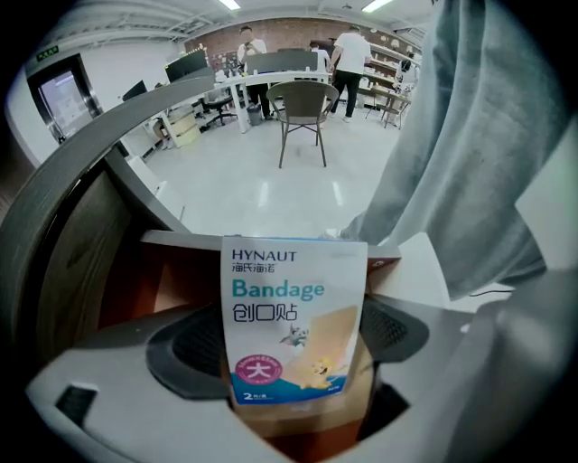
is point (307, 153) further away than 2.7 m from cam
Write 1 for yes and 0 for no.
Answer: 0
The bandage packet located at (290, 290) — depth?
Answer: 0.062 m.
Say the depth of point (242, 226).
Answer: 0.924 m.
I need to know: is point (340, 178) over 2 m from the camera? Write 1 for yes and 0 for no.
Answer: 0
How far is point (247, 119) from me, looking through this camera?
Answer: 1.773 m.
